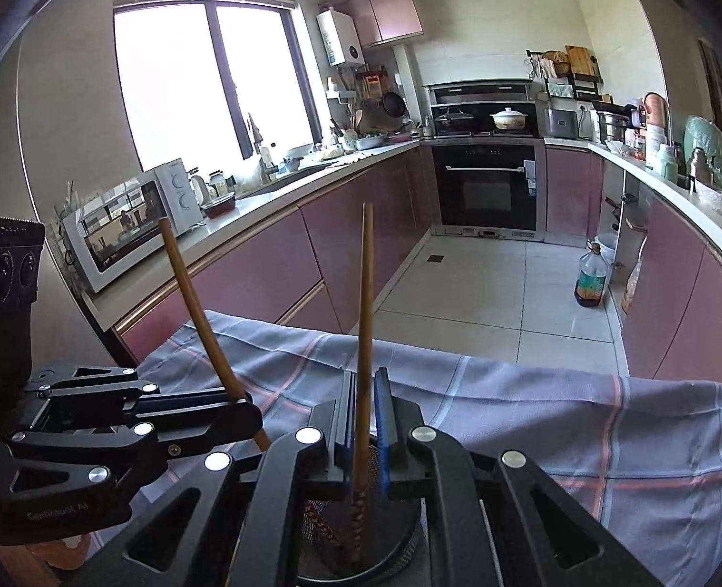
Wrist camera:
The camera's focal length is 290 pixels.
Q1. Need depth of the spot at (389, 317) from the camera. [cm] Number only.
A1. 157.4

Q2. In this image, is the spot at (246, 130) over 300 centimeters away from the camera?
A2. no

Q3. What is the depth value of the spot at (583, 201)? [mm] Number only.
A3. 1531

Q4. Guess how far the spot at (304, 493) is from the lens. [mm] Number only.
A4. 64

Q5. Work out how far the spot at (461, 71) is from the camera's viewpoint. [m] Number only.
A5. 1.850

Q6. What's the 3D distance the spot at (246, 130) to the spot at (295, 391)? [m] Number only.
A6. 1.716

